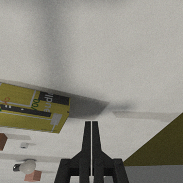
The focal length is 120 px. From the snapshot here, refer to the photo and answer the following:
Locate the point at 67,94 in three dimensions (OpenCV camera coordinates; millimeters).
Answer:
(-25, 3, 124)

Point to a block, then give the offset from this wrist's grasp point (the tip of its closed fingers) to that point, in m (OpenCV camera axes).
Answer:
(33,176), offset (-0.190, 0.241, 0.266)

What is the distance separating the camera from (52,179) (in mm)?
614

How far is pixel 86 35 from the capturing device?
0.080 metres

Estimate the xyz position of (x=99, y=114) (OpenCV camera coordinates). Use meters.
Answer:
(0.010, 0.029, 0.156)

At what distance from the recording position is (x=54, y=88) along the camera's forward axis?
11.7 cm

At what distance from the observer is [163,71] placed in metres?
0.106

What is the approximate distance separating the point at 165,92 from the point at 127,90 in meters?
0.042

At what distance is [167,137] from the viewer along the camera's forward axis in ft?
7.281

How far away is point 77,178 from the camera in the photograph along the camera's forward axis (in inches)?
24.99

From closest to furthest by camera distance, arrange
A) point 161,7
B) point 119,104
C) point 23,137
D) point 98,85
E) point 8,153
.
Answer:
1. point 161,7
2. point 98,85
3. point 119,104
4. point 23,137
5. point 8,153

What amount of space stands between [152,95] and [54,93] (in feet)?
0.337

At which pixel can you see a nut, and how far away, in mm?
(23, 145), 217 mm

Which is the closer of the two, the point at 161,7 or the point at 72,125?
the point at 161,7

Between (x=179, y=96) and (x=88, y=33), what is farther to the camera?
(x=179, y=96)

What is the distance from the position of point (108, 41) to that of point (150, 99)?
87mm

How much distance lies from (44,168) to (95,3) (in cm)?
48.2

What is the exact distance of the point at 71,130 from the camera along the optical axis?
0.189 meters

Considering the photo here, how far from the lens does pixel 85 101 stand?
0.134 meters

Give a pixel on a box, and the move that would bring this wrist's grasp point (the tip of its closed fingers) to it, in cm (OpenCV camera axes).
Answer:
(32,109), offset (-5.0, -2.3, -3.4)

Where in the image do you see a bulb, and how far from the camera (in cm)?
(25, 167), 28.8 cm
